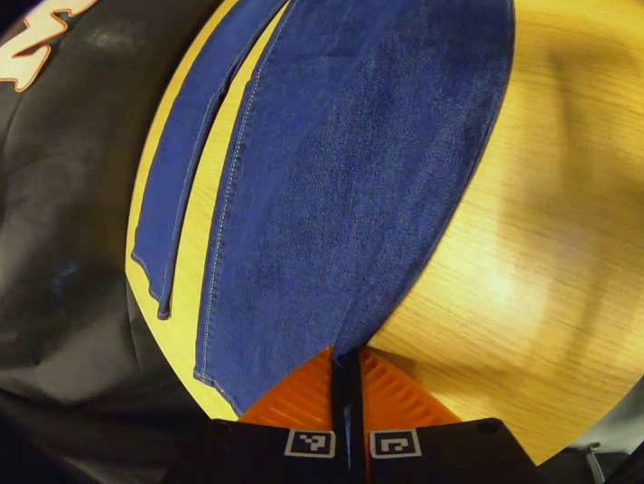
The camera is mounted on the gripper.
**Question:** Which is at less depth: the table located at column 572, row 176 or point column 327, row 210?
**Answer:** The table located at column 572, row 176.

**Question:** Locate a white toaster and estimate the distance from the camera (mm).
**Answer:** No white toaster in view.

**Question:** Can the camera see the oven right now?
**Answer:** No.

